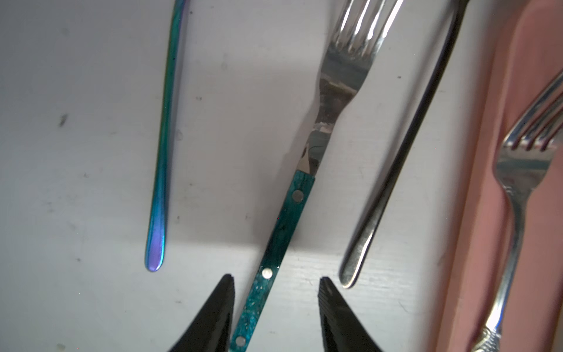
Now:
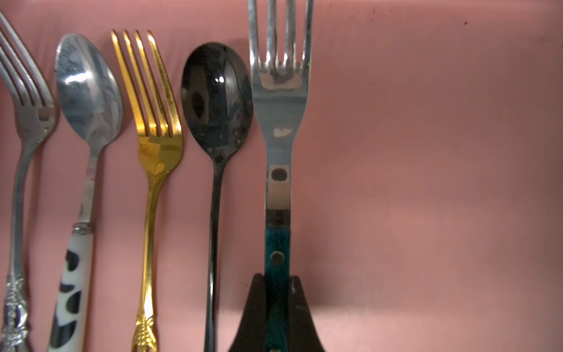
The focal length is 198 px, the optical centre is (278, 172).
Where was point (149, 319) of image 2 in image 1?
out of view
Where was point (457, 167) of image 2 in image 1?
out of view
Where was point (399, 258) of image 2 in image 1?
out of view
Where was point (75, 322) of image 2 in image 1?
out of view
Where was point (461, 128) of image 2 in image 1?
out of view
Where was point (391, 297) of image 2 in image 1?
out of view
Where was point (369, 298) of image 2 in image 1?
out of view
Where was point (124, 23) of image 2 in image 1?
out of view
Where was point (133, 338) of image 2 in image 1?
out of view
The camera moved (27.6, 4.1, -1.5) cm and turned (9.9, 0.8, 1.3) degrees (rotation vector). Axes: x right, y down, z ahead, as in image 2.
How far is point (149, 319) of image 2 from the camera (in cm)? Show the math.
Same point in image 1: out of view, so can't triangulate
Depth by eye ≈ 11.2 cm
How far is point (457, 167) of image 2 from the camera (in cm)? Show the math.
Same point in image 1: out of view, so can't triangulate
Depth by eye ≈ 11.2 cm
